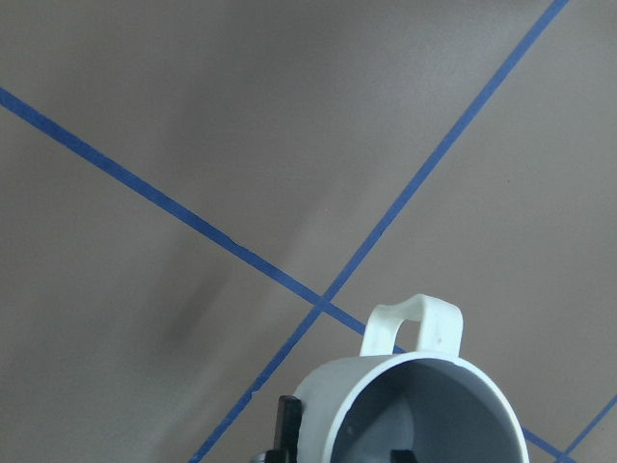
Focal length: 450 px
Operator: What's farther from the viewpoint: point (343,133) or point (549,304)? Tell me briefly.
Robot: Point (549,304).
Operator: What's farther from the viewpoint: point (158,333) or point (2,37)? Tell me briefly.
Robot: Point (158,333).
